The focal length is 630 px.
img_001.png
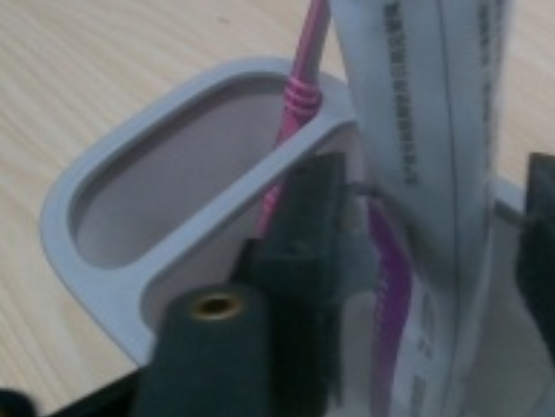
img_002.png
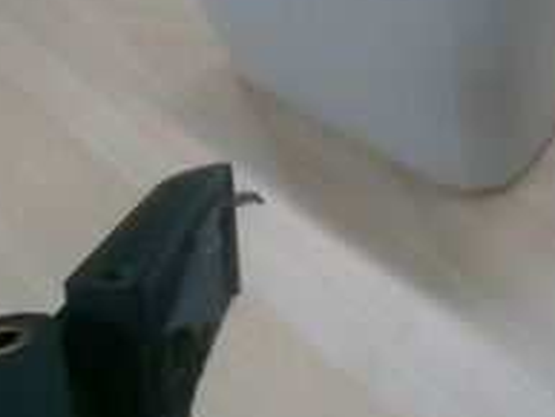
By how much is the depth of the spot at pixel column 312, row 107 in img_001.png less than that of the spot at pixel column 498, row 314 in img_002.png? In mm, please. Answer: 49 mm
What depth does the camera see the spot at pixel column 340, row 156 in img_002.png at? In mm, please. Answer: About 245 mm
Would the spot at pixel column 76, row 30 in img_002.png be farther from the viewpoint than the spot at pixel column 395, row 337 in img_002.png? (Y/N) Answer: Y
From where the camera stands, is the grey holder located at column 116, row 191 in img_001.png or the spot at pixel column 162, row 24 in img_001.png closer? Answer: The grey holder located at column 116, row 191 in img_001.png
